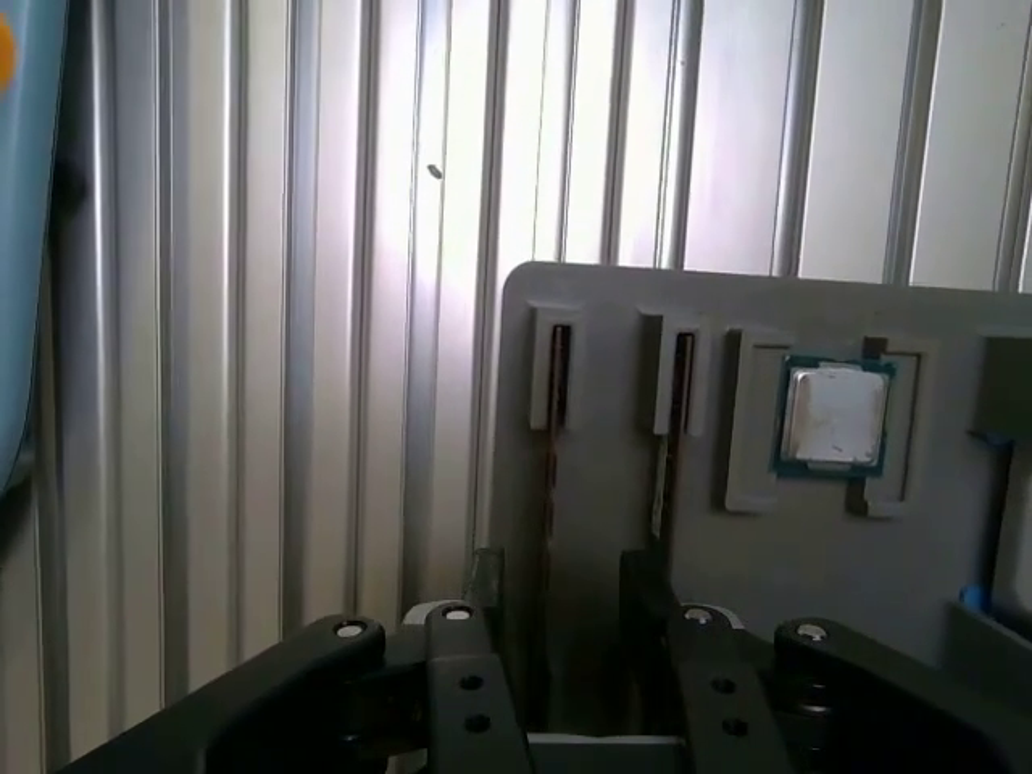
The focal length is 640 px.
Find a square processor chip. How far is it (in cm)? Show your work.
Location: (832, 399)
Edges: (828, 474), (840, 362)
Size in pixels = sqrt((840 - 828)^2 + (474 - 362)^2) = 113 px
Actual size ≈ 3.6 cm
Distance = focal length * actual size / size in pixels = 640 * 3.6 / 113 = 20.4 cm
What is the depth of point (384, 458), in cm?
21.2
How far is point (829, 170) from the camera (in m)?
0.207
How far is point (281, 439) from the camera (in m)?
0.210
